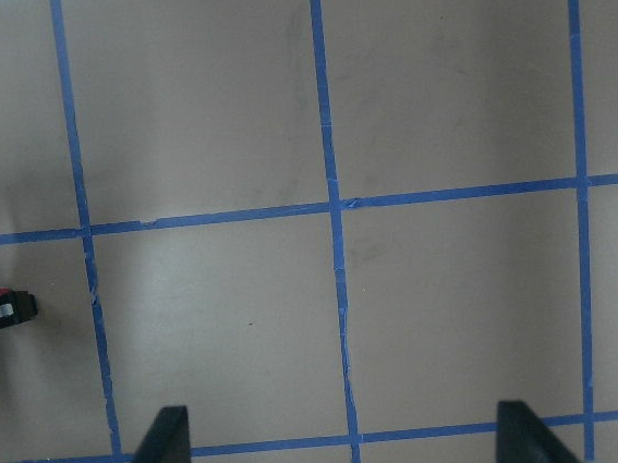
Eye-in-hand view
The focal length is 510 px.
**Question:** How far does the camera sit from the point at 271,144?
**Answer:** approximately 47.7 cm

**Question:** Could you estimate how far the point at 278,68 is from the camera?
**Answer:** approximately 46.9 cm

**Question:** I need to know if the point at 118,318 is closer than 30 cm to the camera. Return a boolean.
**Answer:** false

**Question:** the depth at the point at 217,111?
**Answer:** approximately 47.4 cm

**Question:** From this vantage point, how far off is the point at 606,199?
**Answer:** approximately 48.3 cm

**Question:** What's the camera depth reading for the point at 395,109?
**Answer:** approximately 47.3 cm

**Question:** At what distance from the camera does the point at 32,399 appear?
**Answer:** approximately 50.7 cm

